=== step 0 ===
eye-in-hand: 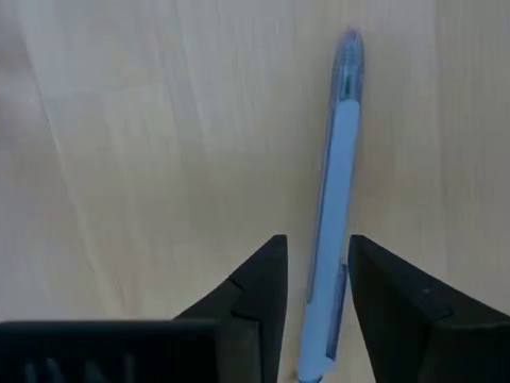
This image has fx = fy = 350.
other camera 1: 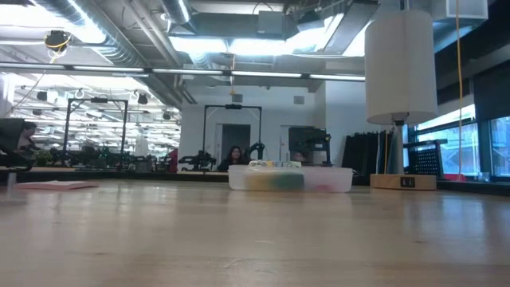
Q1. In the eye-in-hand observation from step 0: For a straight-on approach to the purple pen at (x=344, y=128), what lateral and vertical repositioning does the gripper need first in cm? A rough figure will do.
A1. 1 cm right and 4 cm up should do it.

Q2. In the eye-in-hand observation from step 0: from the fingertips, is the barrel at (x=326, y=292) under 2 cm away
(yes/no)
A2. No

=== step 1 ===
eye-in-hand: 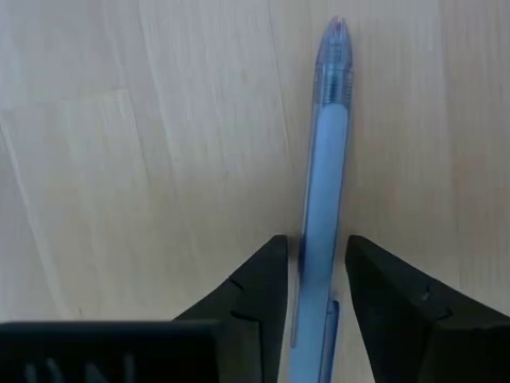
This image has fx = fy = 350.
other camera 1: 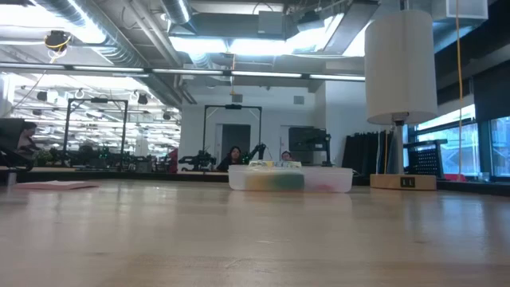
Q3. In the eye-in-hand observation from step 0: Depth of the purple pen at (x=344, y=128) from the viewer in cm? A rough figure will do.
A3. The purple pen at (x=344, y=128) sits about 12 cm away.

